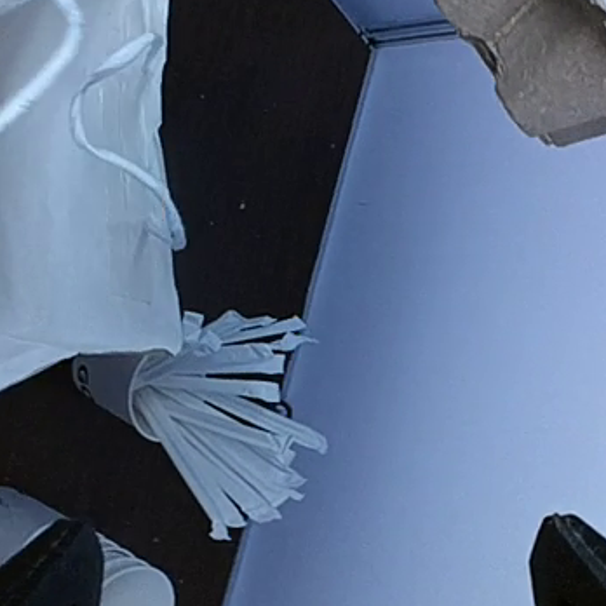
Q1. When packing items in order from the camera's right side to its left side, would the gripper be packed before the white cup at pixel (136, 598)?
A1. yes

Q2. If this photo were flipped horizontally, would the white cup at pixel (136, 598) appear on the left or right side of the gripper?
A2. right

